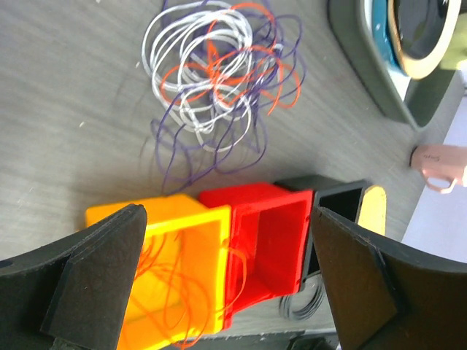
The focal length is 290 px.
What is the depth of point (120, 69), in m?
0.25
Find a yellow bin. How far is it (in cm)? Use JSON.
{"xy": [187, 233], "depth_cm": 32.4}
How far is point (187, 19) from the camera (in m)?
0.27
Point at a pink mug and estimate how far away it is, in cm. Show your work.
Location: (443, 162)
Edges: (438, 144), (438, 191)
Apparent span = 191 - 144 = 47 px
Physical span ≈ 10.8 cm
Depth = focal length · physical span / apparent span = 290 · 10.8 / 47 = 66.6 cm
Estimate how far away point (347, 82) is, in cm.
45.6
